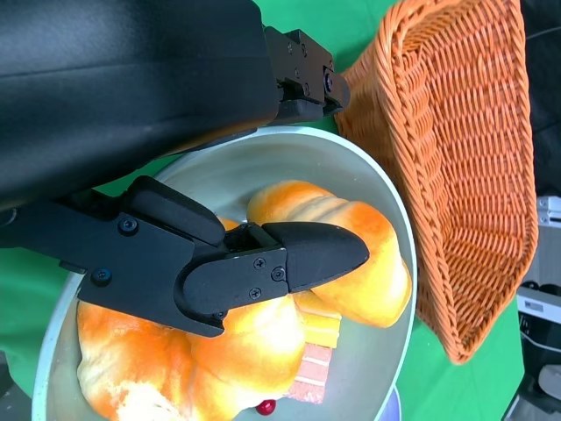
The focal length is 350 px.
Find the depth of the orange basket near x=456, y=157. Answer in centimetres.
36.1 centimetres
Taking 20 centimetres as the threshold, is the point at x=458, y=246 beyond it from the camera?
yes
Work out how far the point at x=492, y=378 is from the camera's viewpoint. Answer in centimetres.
55.2 centimetres
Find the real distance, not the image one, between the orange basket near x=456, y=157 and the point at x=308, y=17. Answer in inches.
8.4 inches
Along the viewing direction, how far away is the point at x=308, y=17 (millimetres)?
258 millimetres
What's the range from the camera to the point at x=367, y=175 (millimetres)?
199 millimetres
